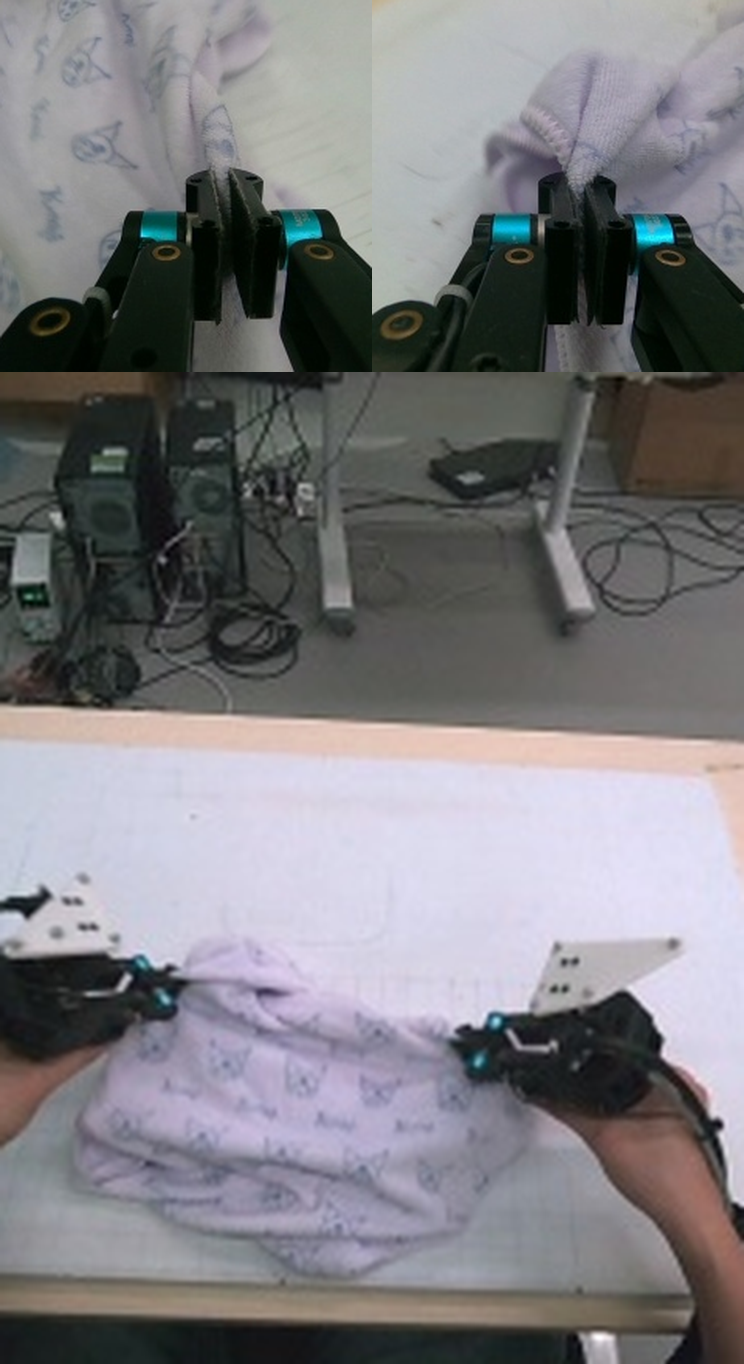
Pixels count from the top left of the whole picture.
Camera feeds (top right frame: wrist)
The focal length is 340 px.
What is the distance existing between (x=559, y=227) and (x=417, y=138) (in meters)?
0.21

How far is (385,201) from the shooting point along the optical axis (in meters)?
0.22

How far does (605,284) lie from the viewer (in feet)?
0.27

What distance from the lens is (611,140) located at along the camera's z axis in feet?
0.41

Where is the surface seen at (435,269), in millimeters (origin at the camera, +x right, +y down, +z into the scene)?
(-71, 49, 197)

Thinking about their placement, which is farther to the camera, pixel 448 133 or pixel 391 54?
pixel 391 54

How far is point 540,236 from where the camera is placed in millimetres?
84

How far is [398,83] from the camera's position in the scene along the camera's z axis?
289mm

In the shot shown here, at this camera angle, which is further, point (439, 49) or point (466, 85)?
point (439, 49)

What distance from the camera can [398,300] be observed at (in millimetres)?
187

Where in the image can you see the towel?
[681, 114]

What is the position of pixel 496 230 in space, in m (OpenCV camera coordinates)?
(-0.015, 0.011, 0.084)

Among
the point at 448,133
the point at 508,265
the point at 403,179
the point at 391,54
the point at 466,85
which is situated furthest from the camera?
the point at 391,54

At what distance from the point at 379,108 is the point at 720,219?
10.34 inches

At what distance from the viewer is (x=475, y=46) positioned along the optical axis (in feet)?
1.04

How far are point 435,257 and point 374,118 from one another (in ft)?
0.45

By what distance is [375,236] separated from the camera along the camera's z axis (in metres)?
0.21

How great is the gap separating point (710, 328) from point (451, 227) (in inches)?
7.16
